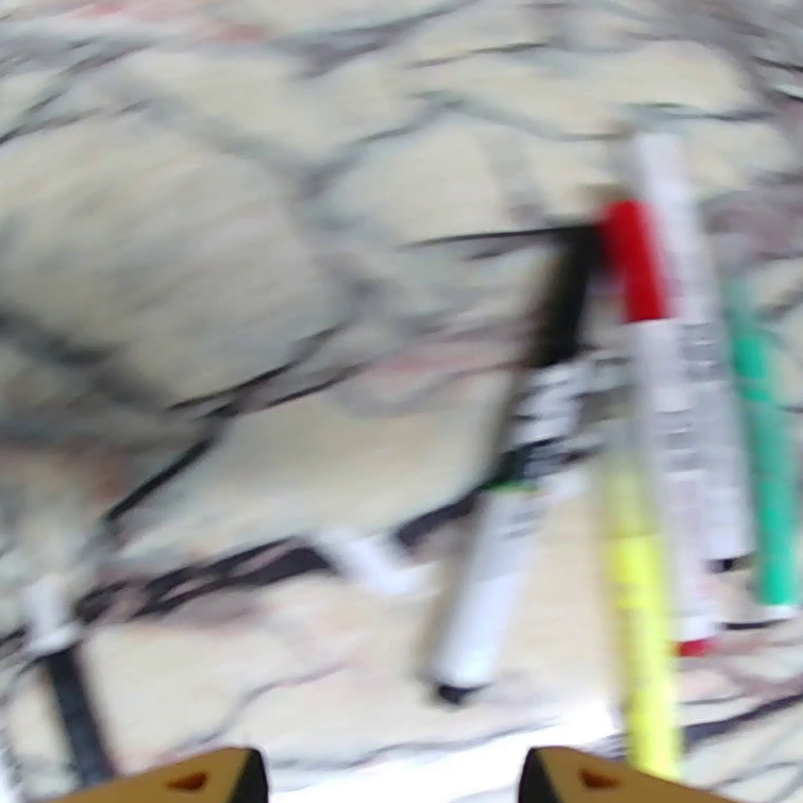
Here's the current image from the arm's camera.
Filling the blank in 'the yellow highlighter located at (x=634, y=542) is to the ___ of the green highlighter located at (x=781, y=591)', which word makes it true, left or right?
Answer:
left
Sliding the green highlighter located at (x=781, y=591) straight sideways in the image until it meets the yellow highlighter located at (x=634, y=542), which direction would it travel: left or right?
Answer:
left
